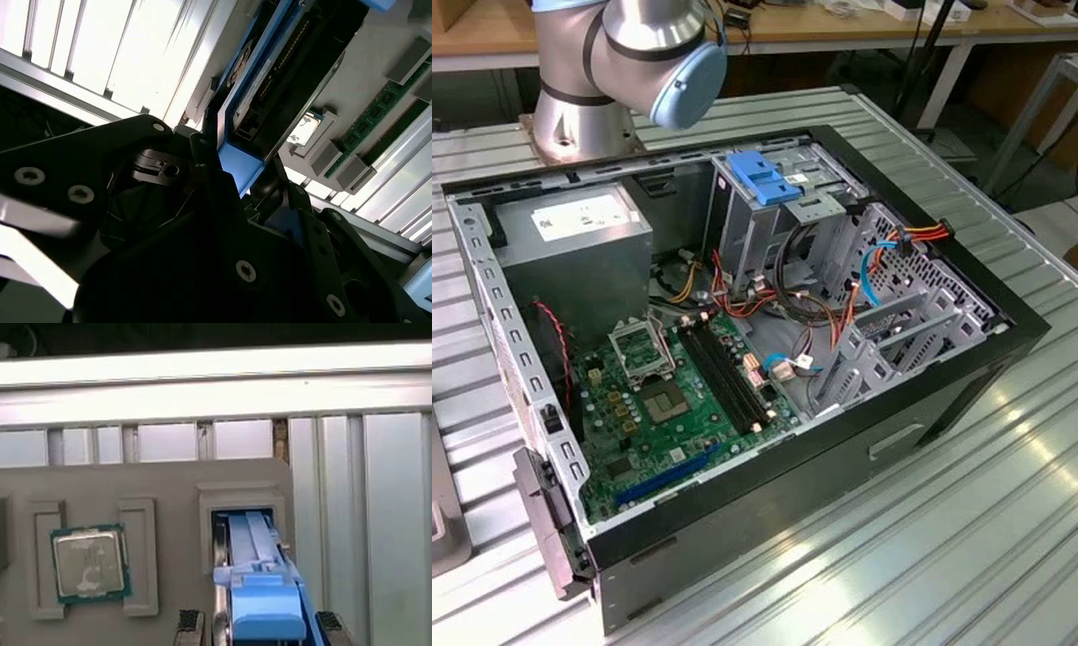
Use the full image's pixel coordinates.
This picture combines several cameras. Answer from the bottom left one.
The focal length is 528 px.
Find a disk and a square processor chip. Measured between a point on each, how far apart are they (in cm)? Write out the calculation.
Disk: at (251, 560), depth ≈ 17.3 cm
Square processor chip: at (90, 565), depth ≈ 26.0 cm
Difference in the image plane ≈ 7.9 cm
Depth difference = 26.0 - 17.3 = 8.7 cm
Straight-line distance = √(difference in the image plane² + depth difference²) = √(7.9² + 8.7²) = 11.8 cm
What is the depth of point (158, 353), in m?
0.278
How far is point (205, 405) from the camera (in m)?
0.279
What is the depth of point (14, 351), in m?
1.116
